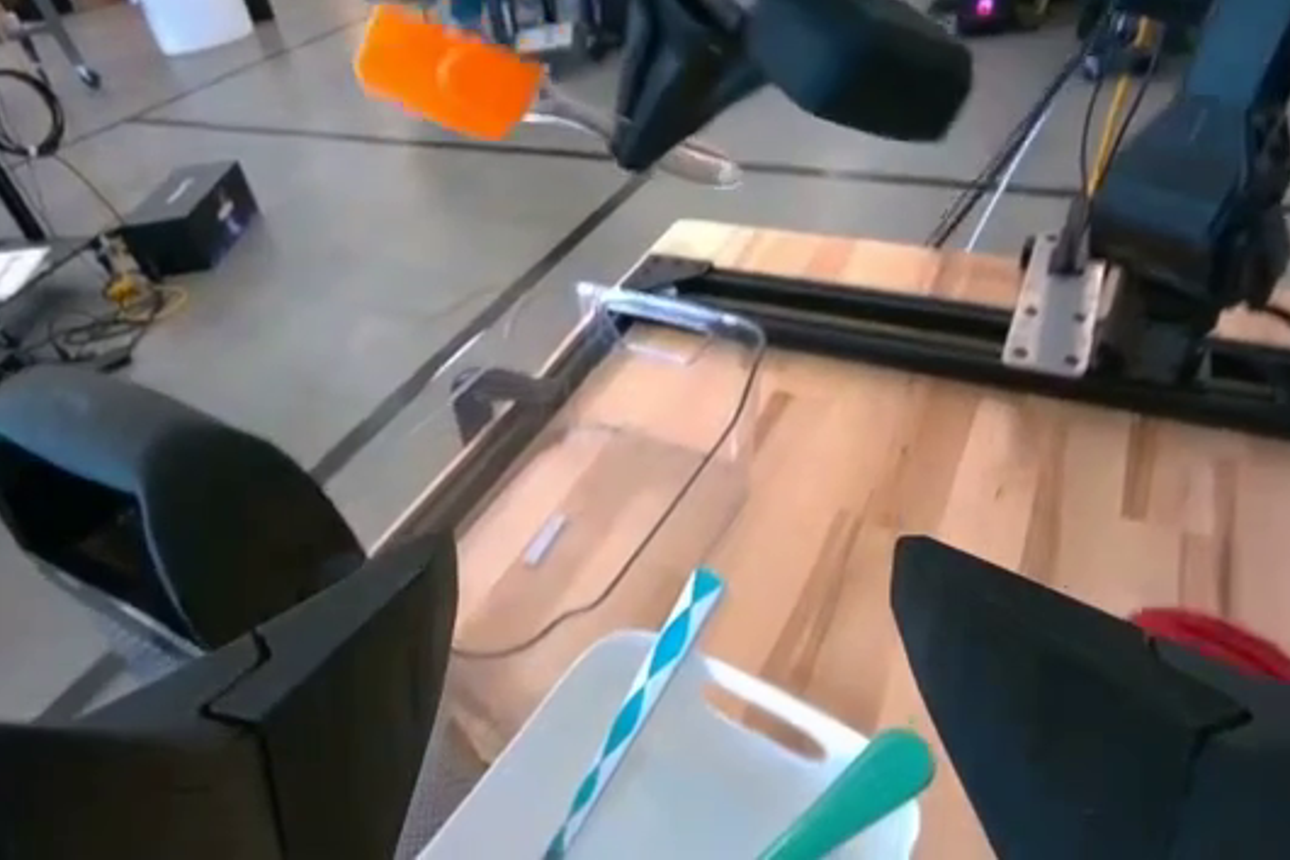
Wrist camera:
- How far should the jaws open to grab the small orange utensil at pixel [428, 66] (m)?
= 0.028
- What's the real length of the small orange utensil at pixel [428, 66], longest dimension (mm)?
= 55
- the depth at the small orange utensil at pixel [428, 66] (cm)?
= 25.1
